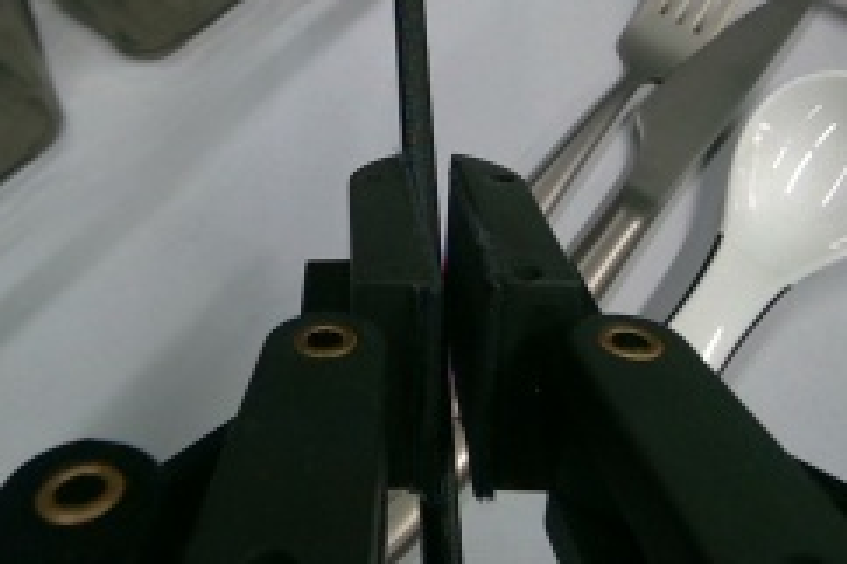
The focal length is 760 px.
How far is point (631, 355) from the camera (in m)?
0.070
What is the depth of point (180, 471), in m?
0.063
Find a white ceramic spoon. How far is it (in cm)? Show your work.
Pixel: (831, 166)
Endpoints: (736, 161), (835, 260)
Size in pixels = √((835 - 736)² + (260 - 161)²) = 140 px
Physical size ≈ 3.2 cm
Distance = focal length · physical size / size in pixels = 760 · 3.2 / 140 = 17.4 cm
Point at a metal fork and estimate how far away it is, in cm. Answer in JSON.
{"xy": [687, 8], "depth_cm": 23.8}
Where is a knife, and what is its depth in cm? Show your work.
Pixel: (687, 113)
Endpoints: (650, 100), (709, 143)
Size in pixels = √((709 - 650)² + (143 - 100)²) = 73 px
Physical size ≈ 1.9 cm
Distance = focal length · physical size / size in pixels = 760 · 1.9 / 73 = 19.8 cm
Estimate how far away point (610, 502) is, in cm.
6.5
